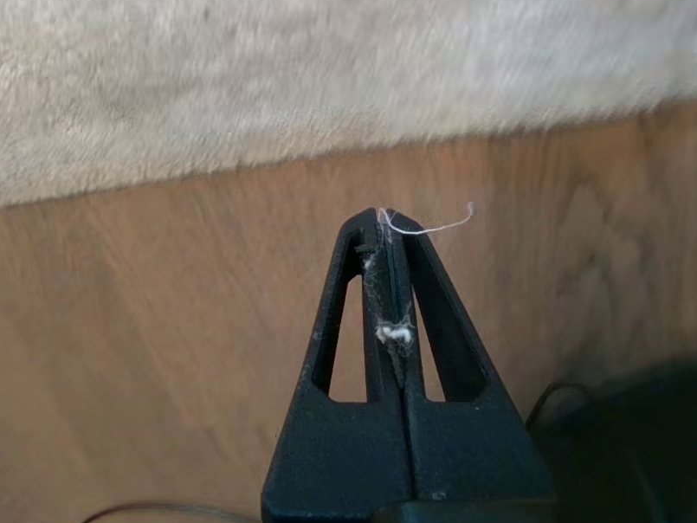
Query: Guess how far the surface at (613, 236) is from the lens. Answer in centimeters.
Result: 46.2 cm
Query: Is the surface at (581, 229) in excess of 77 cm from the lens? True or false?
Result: false
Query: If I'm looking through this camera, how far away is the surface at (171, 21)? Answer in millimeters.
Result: 378 mm
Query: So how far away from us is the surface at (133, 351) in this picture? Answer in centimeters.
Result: 55.0 cm
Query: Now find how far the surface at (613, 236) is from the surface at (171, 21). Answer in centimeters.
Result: 37.3 cm
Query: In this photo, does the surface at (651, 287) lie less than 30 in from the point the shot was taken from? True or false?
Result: true
